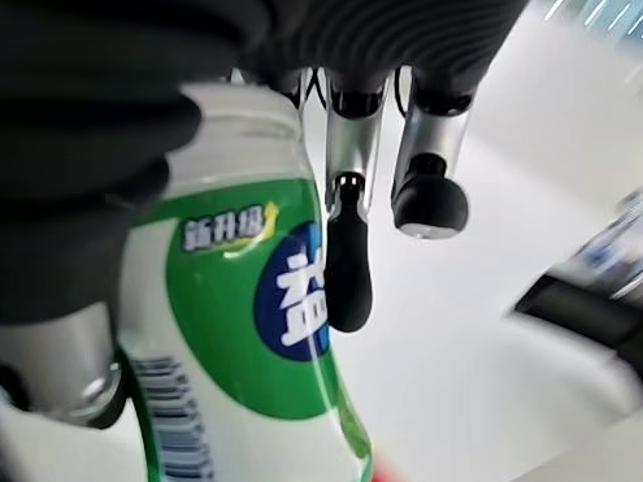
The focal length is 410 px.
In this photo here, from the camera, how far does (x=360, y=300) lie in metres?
0.145

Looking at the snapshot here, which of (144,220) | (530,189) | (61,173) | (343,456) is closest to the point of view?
(61,173)

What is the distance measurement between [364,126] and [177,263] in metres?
0.086

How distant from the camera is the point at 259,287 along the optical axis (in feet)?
0.273

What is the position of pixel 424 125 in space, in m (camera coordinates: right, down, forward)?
(0.029, -0.033, 0.121)

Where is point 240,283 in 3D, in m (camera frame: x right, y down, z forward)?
(-0.016, 0.009, 0.082)

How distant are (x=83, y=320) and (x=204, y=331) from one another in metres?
0.022

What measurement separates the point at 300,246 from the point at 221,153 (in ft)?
0.085

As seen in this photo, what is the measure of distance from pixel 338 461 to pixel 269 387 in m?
0.033

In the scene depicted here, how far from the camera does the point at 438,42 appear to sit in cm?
7.9

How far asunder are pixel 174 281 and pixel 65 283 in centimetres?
2.0

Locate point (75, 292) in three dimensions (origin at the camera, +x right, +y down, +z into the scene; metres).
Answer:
(-0.039, 0.008, 0.063)

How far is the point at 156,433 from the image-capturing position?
0.308 feet

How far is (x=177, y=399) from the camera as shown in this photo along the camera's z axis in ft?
0.279

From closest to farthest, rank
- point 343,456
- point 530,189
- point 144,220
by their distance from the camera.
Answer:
1. point 144,220
2. point 343,456
3. point 530,189

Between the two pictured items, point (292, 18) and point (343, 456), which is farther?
point (343, 456)

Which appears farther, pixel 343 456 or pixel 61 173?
pixel 343 456

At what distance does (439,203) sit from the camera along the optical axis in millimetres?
119

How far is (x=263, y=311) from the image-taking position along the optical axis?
8.4cm

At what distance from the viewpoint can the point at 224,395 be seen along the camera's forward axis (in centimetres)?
8.6

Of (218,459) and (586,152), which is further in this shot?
(586,152)

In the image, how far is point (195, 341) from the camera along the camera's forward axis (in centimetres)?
8.1
